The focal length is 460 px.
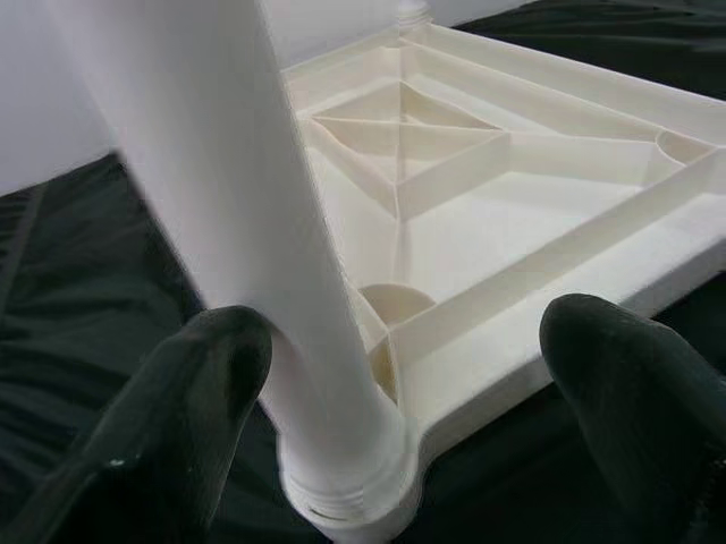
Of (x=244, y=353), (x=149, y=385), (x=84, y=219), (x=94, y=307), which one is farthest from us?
(x=84, y=219)

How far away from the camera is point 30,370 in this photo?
28.3 centimetres

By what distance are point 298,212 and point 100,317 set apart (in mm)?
267

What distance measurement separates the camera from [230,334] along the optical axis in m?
0.080

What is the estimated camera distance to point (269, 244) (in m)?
0.090

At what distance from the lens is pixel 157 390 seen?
63 mm

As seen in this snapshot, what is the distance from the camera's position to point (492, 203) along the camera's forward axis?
271mm

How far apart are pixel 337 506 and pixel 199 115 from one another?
115 mm

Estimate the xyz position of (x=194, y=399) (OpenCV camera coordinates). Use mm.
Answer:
(-24, 18, 66)

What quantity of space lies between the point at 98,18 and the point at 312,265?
0.179 ft

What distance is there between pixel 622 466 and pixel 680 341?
2.2 cm

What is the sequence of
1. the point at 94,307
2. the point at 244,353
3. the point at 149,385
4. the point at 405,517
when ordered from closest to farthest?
the point at 149,385, the point at 244,353, the point at 405,517, the point at 94,307

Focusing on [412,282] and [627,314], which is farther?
[412,282]

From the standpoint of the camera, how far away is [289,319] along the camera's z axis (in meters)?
0.099

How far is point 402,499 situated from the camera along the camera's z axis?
0.144m

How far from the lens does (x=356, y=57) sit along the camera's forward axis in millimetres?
475

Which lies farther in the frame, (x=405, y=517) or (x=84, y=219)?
(x=84, y=219)

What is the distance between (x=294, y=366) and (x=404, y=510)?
7.6 centimetres

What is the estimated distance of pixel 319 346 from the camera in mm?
106

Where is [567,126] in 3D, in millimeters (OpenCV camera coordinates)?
(135, -97, 309)

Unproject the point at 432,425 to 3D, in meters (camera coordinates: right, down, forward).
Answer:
(0.024, 0.056, 0.167)

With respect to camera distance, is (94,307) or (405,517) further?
(94,307)

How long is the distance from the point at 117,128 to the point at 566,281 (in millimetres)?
176
